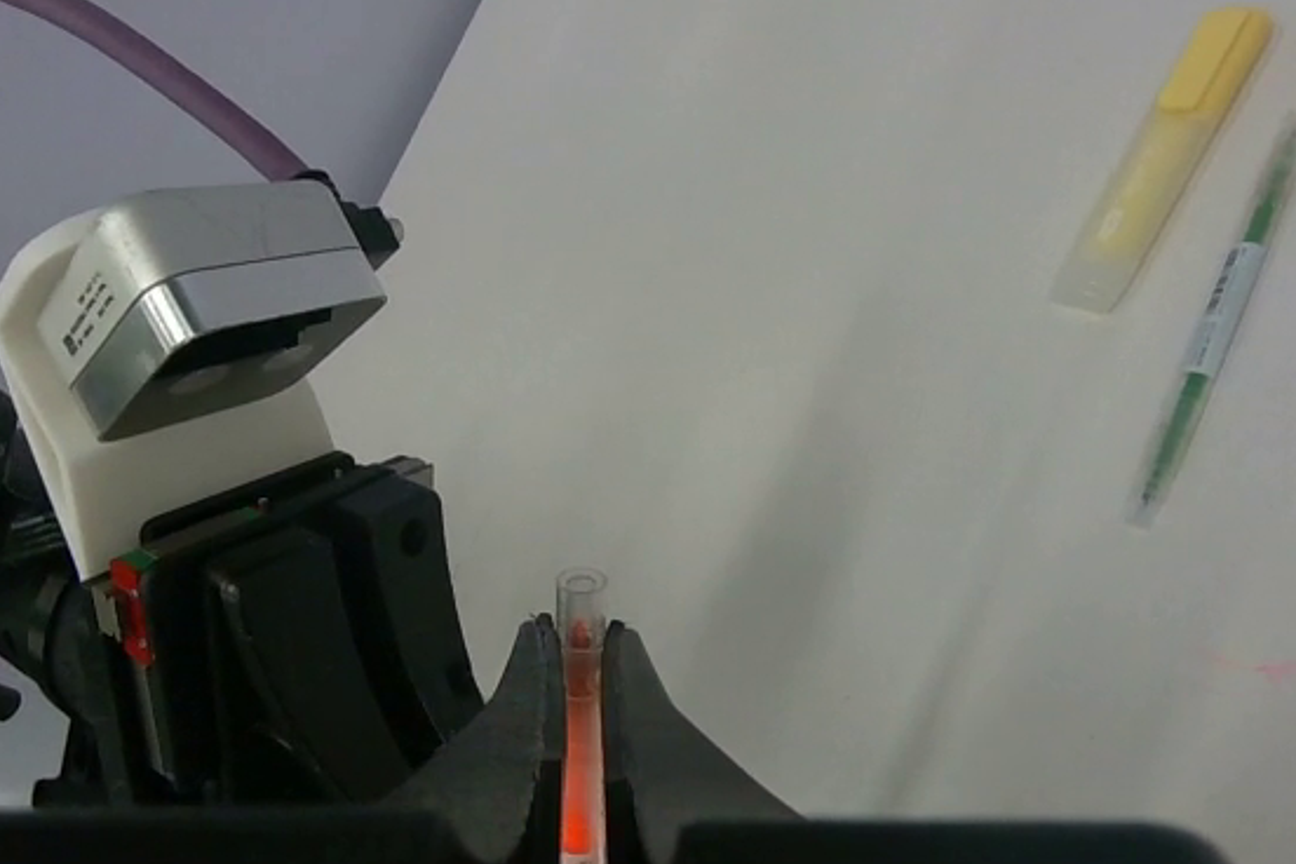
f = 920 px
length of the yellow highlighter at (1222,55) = 0.115 meters.
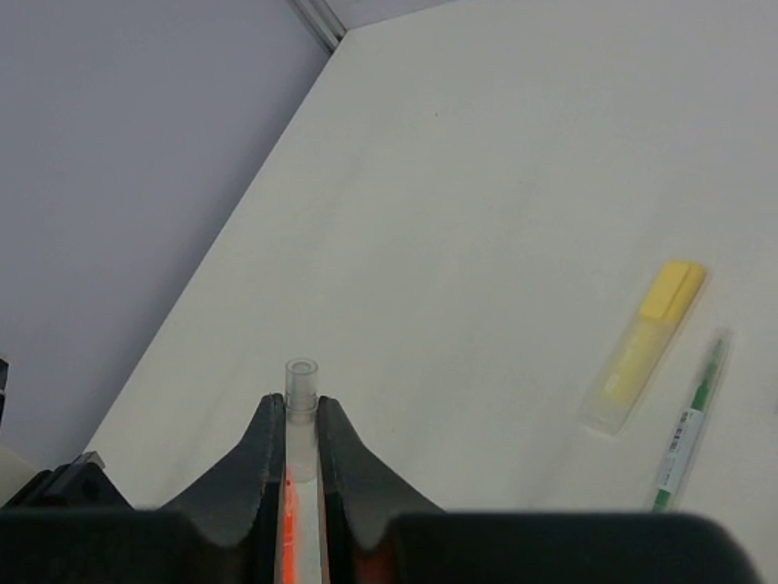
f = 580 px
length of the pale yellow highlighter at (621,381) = 0.115 meters.
